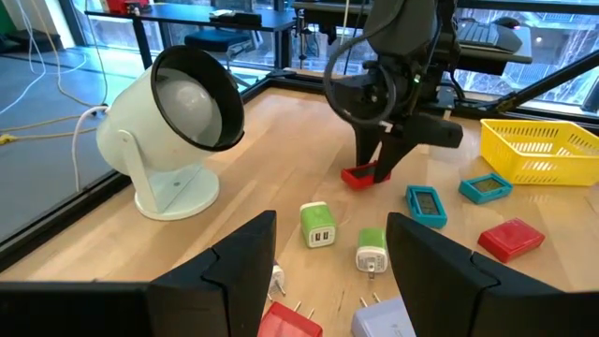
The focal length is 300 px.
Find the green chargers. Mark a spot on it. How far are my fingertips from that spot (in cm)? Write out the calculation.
Where the fingertips would meet: at (330, 224), depth ≈ 11.0 cm
Green chargers: at (318, 225), depth ≈ 31.7 cm
Forward = object depth − fingertip depth = 31.7 − 11.0 = 20.7 cm
Right of the fingertips ≈ 0.7 cm
Down from the fingertips ≈ 3.7 cm
Distance = √(forward² + right² + down²) = √(20.7² + 0.7² + 3.7²) = 21.0 cm
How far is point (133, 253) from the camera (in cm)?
31.4
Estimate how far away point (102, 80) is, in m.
3.378
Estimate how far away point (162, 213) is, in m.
0.352
